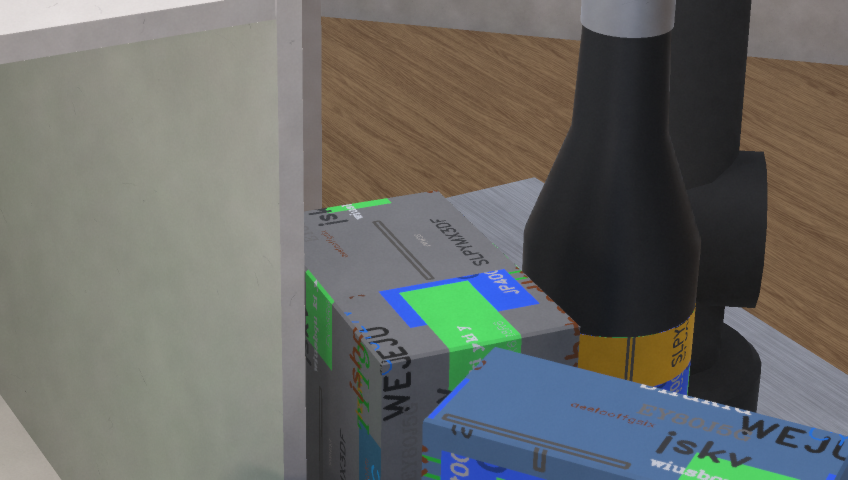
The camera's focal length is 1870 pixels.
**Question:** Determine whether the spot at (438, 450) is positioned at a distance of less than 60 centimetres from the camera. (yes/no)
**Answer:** Yes

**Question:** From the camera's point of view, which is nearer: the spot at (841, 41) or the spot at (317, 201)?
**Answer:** The spot at (317, 201)

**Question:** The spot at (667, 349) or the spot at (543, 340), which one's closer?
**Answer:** The spot at (543, 340)

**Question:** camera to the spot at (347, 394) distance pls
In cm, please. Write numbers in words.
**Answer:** Fifty-two centimetres

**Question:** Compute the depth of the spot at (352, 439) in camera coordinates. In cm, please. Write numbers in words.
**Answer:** Fifty-two centimetres

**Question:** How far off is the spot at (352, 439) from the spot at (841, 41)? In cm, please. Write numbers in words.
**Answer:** Three hundred forty-one centimetres

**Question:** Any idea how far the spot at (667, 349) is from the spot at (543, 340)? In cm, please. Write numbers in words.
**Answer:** Thirteen centimetres

